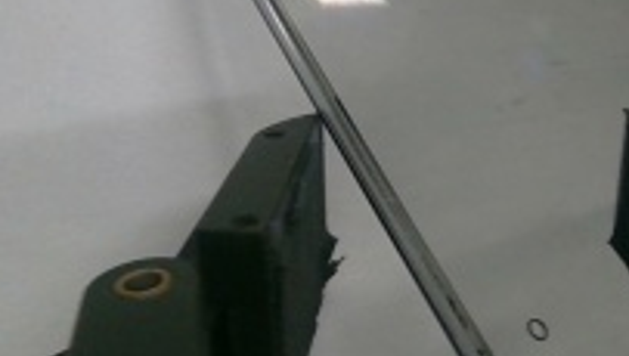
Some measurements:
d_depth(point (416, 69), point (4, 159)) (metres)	0.042
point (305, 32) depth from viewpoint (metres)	0.136
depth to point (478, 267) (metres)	0.123
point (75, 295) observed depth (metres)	0.100
